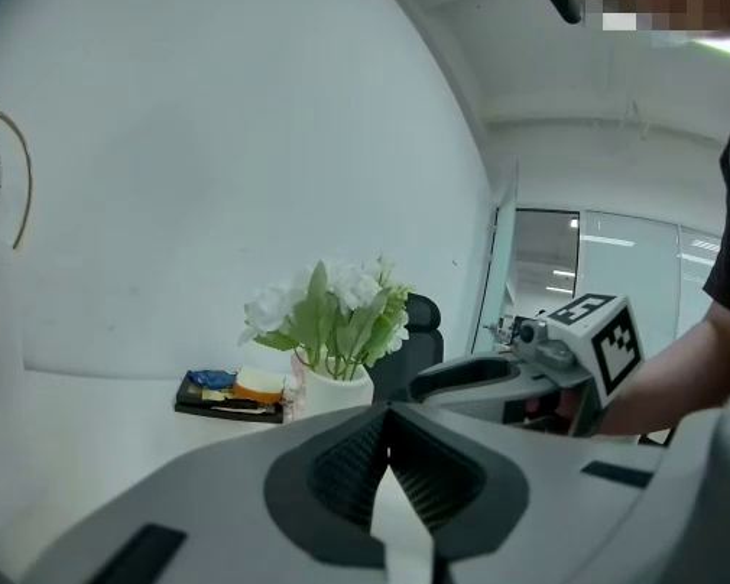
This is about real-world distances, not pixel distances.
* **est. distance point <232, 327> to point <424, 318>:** 779 mm
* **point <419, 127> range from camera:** 1019 mm
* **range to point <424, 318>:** 988 mm
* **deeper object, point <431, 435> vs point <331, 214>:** Point <331, 214>
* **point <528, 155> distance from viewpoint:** 2258 mm
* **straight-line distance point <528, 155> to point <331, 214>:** 3267 mm
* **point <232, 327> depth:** 501 mm
